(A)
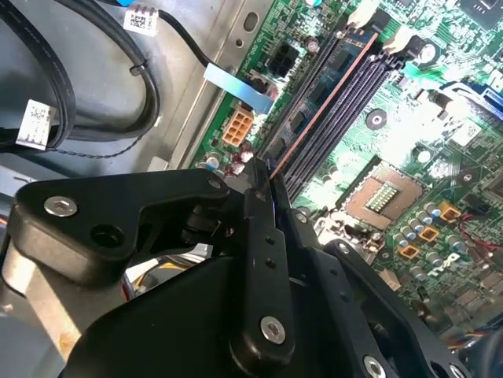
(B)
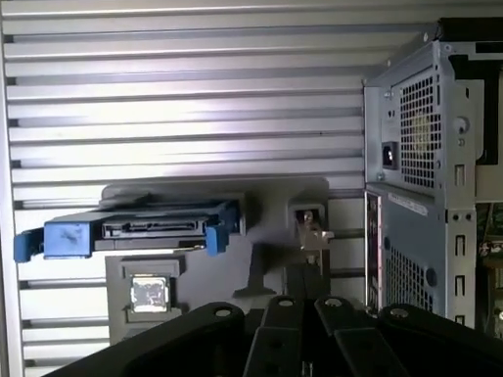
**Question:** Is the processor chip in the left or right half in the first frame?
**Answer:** Right

